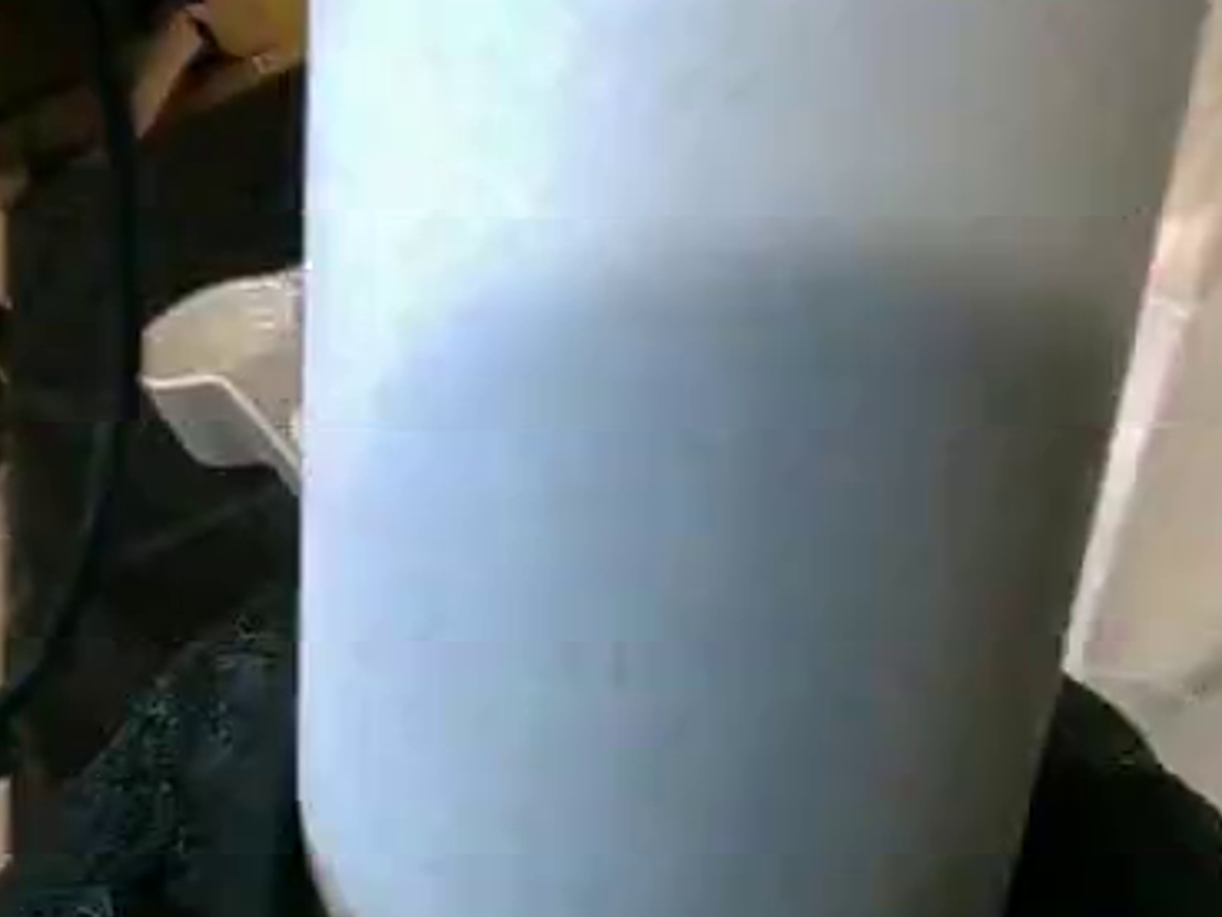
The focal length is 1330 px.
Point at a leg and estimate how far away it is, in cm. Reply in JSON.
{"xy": [728, 569], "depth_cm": 5.8}
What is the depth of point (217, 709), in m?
0.079
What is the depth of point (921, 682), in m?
0.062
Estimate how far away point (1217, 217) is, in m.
0.349
